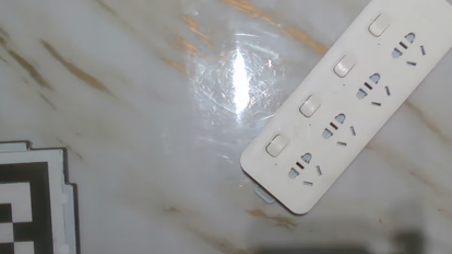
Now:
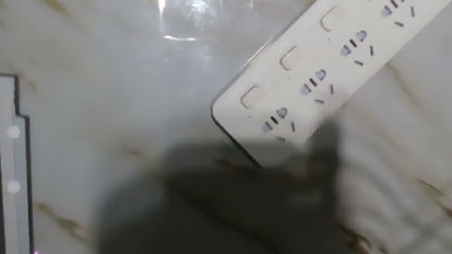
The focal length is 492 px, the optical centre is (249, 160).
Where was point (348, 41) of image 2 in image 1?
[363, 84]
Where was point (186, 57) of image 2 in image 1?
[213, 117]
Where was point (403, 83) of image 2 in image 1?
[427, 121]
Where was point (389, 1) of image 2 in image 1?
[398, 44]
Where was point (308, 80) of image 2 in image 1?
[329, 124]
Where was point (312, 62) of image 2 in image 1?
[331, 108]
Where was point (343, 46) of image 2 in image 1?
[358, 90]
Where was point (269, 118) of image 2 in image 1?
[294, 164]
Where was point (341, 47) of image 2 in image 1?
[356, 91]
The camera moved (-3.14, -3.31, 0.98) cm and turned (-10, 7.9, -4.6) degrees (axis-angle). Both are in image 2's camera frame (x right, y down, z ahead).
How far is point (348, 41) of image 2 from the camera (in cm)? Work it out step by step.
In image 1: (363, 84)
Lens distortion: small
With the camera's turn undone = (363, 84) rotated by (10, -7.9, 4.6) degrees = (306, 3)
Shift in x = 306 - 348 = -42 px
Pixels from centre = 306 - 249 = 57 px
Depth = (focal length * move right - pixels from centre * move ahead) / shift = (492 * (-3.14) - 57 * 0.98) / (-42) = (-1544.88 - 55.86) / (-42) = -1600.74 / (-42) = 38.1 cm
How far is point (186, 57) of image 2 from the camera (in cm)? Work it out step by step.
In image 1: (213, 117)
Lens distortion: small
With the camera's turn undone = (213, 117) rotated by (10, -7.9, 4.6) degrees = (149, 21)
Shift in x = 149 - 186 = -37 px
Pixels from centre = 149 - 249 = -100 px
Depth = (focal length * move right - pixels from centre * move ahead) / shift = (492 * (-3.14) - (-100) * 0.98) / (-37) = (-1544.88 - (-98)) / (-37) = -1446.88 / (-37) = 39.1 cm
